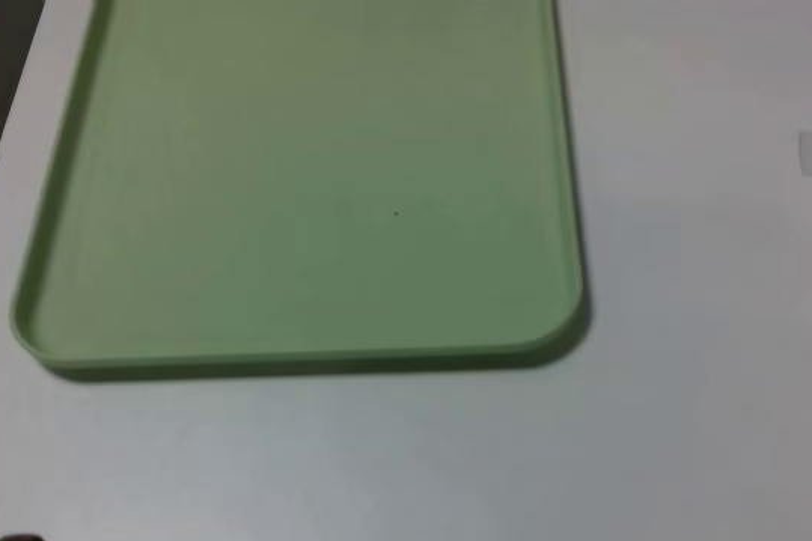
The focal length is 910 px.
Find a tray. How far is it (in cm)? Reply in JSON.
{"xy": [296, 184], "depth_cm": 45.7}
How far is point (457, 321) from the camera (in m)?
0.41
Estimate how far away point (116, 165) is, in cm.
47.3
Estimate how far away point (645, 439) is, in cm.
37.0
